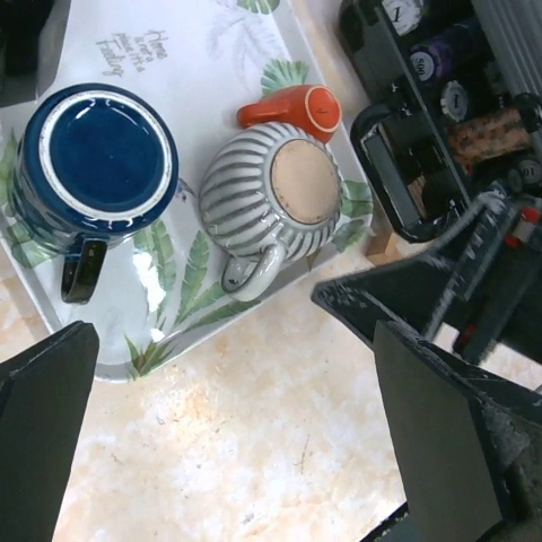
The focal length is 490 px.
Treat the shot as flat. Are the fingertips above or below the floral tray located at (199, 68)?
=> Below
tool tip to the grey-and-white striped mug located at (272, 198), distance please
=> 7.2 inches
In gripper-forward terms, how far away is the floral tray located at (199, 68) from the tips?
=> 11.6 inches
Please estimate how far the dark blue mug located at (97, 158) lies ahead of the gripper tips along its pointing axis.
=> 5.1 inches
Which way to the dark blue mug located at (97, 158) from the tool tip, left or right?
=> Left
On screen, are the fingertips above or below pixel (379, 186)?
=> Below
